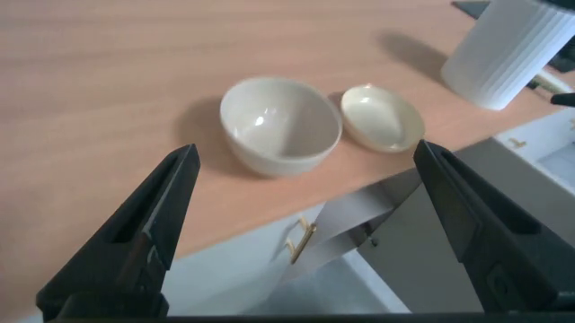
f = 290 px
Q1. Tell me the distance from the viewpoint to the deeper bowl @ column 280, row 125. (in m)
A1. Roughly 0.415 m from the viewpoint.

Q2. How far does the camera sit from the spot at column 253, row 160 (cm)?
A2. 32.9 cm or so.

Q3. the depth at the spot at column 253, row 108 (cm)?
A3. Its depth is about 39.8 cm.

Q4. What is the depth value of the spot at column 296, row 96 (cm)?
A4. I'd estimate 40.7 cm.

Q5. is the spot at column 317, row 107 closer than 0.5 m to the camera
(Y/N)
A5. Y

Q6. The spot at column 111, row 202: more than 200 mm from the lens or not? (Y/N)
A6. Y

